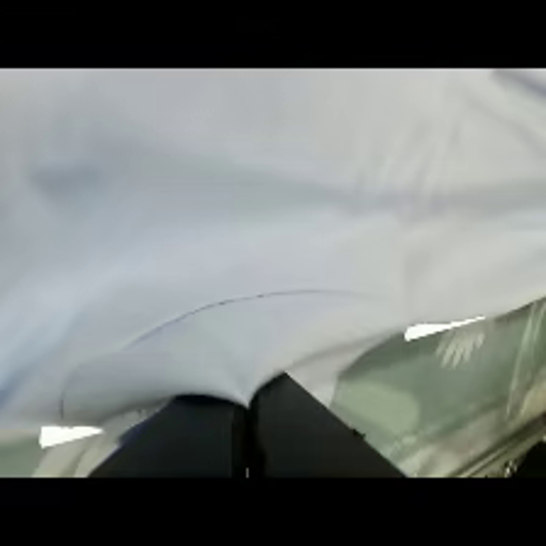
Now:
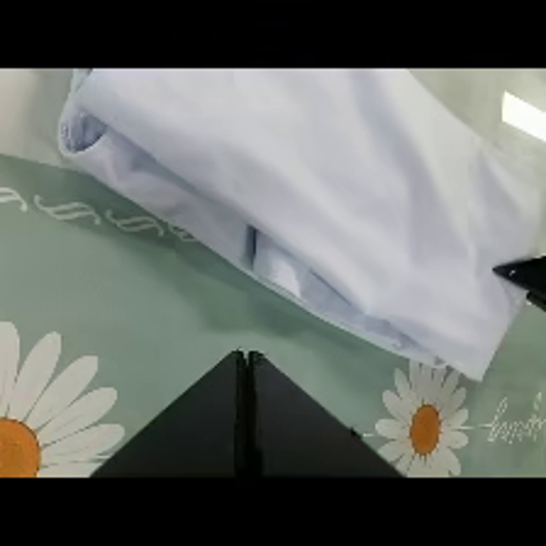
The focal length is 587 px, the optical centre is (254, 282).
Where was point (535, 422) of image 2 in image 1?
out of view
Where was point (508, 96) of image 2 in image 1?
out of view
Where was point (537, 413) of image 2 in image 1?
out of view
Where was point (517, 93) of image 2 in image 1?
out of view
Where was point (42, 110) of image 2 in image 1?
out of view
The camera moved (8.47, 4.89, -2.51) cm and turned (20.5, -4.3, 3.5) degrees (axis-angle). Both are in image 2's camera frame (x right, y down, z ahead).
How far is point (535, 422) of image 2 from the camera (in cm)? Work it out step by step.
Match in image 1: out of view, so can't triangulate
Depth ~ 55.4 cm
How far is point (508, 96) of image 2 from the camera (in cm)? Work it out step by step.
Match in image 1: out of view, so can't triangulate
Depth ~ 52.5 cm
